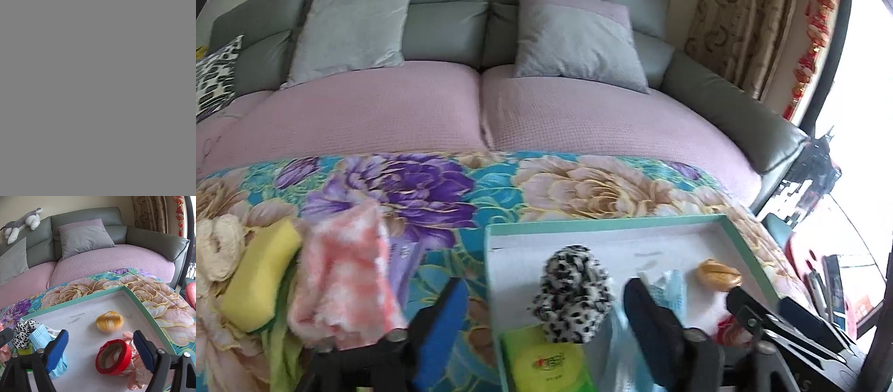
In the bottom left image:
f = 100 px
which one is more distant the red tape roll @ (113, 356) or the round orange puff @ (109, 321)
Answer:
the round orange puff
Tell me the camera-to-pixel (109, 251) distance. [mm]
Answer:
591 mm
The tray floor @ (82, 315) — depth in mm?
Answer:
218 mm
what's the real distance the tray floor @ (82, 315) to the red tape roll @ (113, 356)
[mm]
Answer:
116 mm
